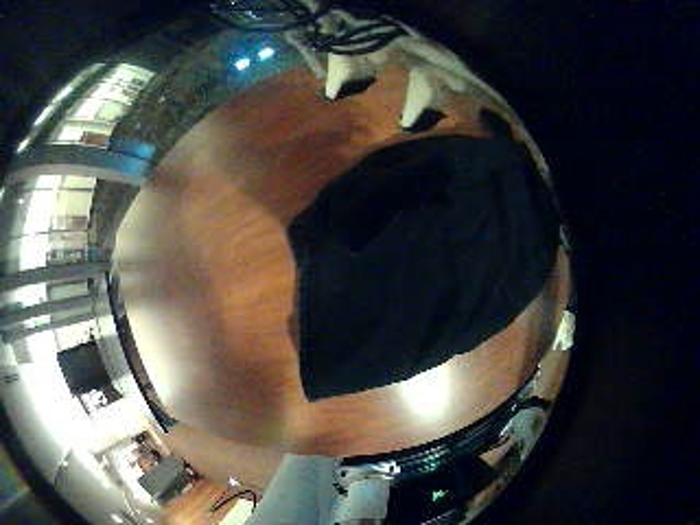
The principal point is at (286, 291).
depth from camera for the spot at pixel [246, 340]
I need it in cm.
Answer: About 19.1 cm
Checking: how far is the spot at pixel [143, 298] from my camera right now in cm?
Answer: About 28.9 cm
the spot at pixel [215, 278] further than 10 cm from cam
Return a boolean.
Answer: True
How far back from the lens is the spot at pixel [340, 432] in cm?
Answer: About 16.1 cm
